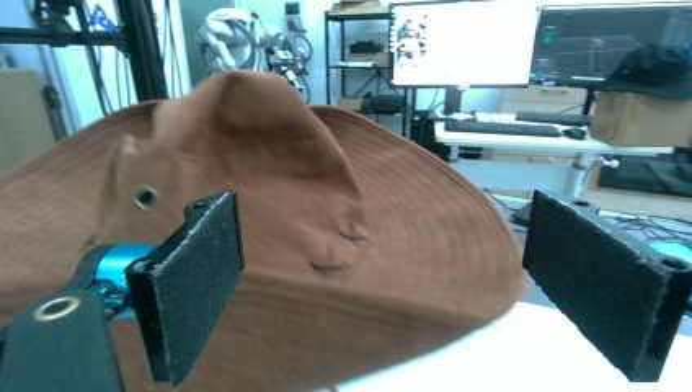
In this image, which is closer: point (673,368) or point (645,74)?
point (673,368)
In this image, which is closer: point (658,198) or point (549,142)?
point (549,142)
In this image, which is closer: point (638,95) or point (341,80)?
point (638,95)
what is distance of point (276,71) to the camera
10.0 feet
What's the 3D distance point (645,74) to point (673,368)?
3.9 feet
